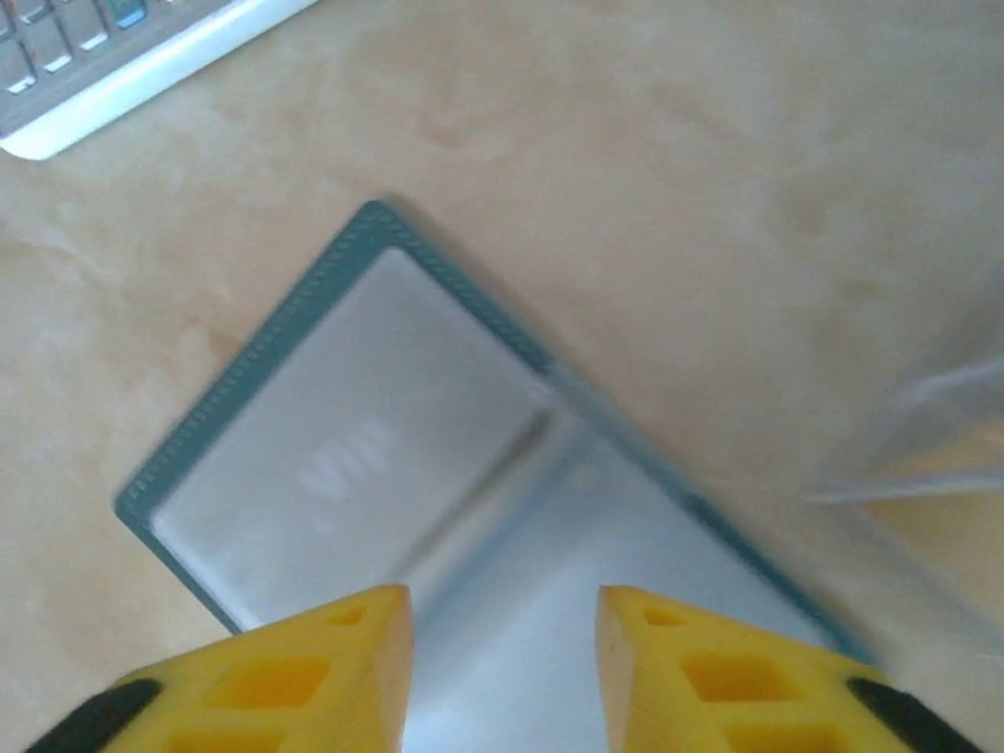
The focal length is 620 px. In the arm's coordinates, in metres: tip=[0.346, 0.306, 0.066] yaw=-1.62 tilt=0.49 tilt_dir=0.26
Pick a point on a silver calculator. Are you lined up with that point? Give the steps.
Silver calculator: at (82, 61)
Going straight down, the gripper lands at: (538, 539)
Error right in the image ~ -0.106 m
Error up in the image ~ 0.112 m
Image right, in the arm's axes = (cos(yaw), sin(yaw)) = (cos(-1.62), sin(-1.62)) = (-0.049, -0.999)
Image up, in the arm's axes = (-sin(yaw), cos(yaw)) = (0.999, -0.049)
Move = error right * image right + error up * image up = -0.106 * (-0.049, -0.999) + 0.112 * (0.999, -0.049) = (0.117, 0.100) m
New position = tip + move = (0.346, 0.306) + (0.117, 0.100) = (0.463, 0.406) m
Length of the move = sqrt(0.117**2 + 0.100**2) = 0.154 m
Lined up (within 0.02 m)? 0.154 >= 0.02, so no
